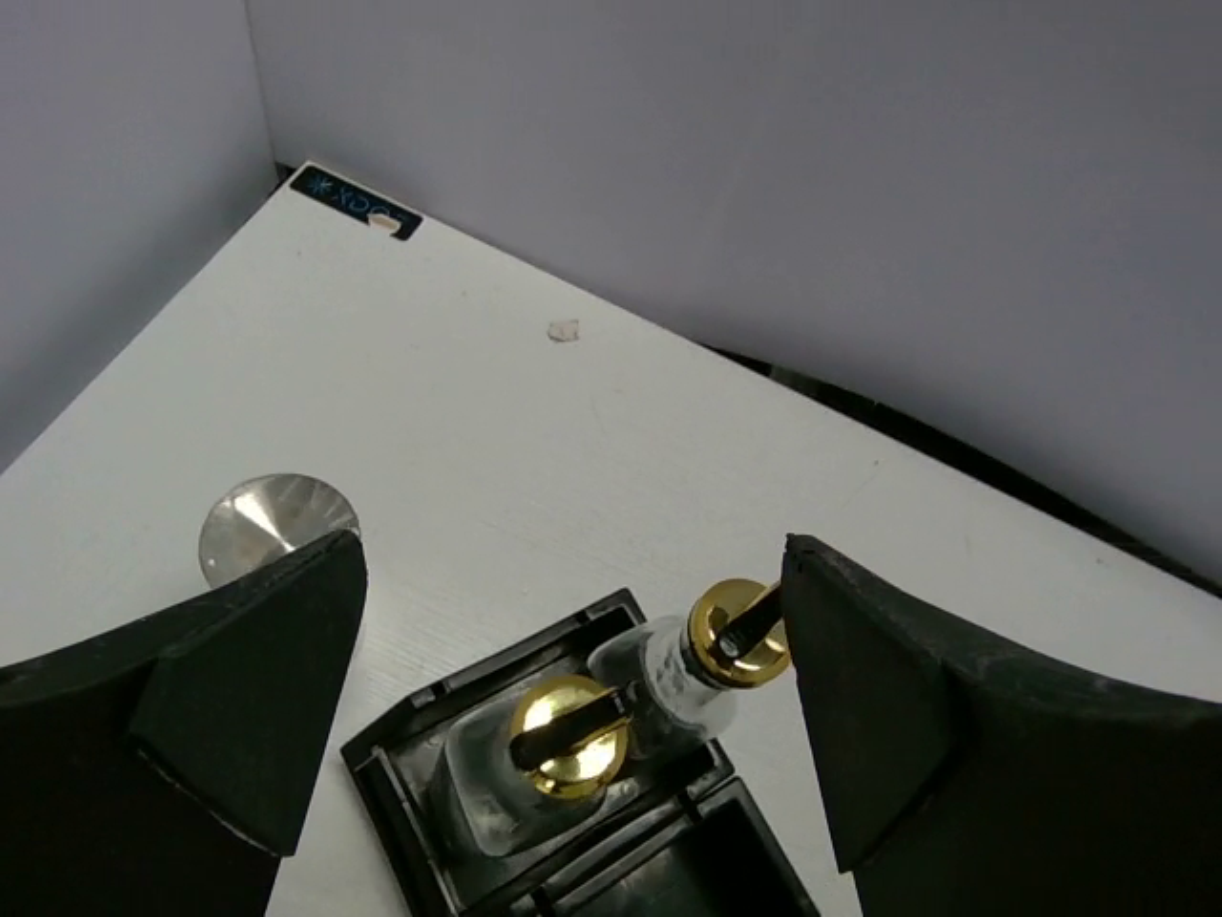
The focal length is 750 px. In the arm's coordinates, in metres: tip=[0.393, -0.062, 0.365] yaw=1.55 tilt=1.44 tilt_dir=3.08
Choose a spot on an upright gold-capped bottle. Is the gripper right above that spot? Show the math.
Upright gold-capped bottle: pixel (568, 730)
Going straight down, the gripper lands at: (463, 725)
Gap right in the image ~ 0.016 m
Gap up in the image ~ -0.022 m
Image right, in the arm's axes = (cos(yaw), sin(yaw)) = (cos(1.55), sin(1.55)) = (0.021, 1.000)
Image up, in the arm's axes = (-sin(yaw), cos(yaw)) = (-1.000, 0.021)
Move = gap right * image right + gap up * image up = 0.016 * (0.021, 1.000) + (-0.022) * (-1.000, 0.021) = (0.022, 0.016) m
Goal = tip + move = (0.393, -0.062) + (0.022, 0.016) = (0.415, -0.046) m
Length of the move = sqrt(0.022**2 + 0.016**2) = 0.027 m
Lined up (within 0.02 m)? 0.027 >= 0.02, so no
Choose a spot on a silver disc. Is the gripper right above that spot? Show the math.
Silver disc: pixel (279, 528)
Going straight down, the gripper lands at: (463, 725)
Gap right in the image ~ -0.088 m
Gap up in the image ~ 0.087 m
Image right, in the arm's axes = (cos(yaw), sin(yaw)) = (cos(1.55), sin(1.55)) = (0.021, 1.000)
Image up, in the arm's axes = (-sin(yaw), cos(yaw)) = (-1.000, 0.021)
Move = gap right * image right + gap up * image up = -0.088 * (0.021, 1.000) + 0.087 * (-1.000, 0.021) = (-0.089, -0.086) m
Goal = tip + move = (0.393, -0.062) + (-0.089, -0.086) = (0.304, -0.148) m
Length of the move = sqrt((-0.089)**2 + (-0.086)**2) = 0.124 m
Lined up (within 0.02 m)? 0.124 >= 0.02, so no
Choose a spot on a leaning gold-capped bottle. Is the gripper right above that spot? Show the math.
Leaning gold-capped bottle: pixel (737, 637)
Going straight down, the gripper lands at: (463, 725)
Gap right in the image ~ 0.065 m
Gap up in the image ~ 0.007 m
Image right, in the arm's axes = (cos(yaw), sin(yaw)) = (cos(1.55), sin(1.55)) = (0.021, 1.000)
Image up, in the arm's axes = (-sin(yaw), cos(yaw)) = (-1.000, 0.021)
Move = gap right * image right + gap up * image up = 0.065 * (0.021, 1.000) + 0.007 * (-1.000, 0.021) = (-0.006, 0.065) m
Goal = tip + move = (0.393, -0.062) + (-0.006, 0.065) = (0.387, 0.003) m
Length of the move = sqrt((-0.006)**2 + 0.065**2) = 0.065 m
Lined up (within 0.02 m)? 0.065 >= 0.02, so no
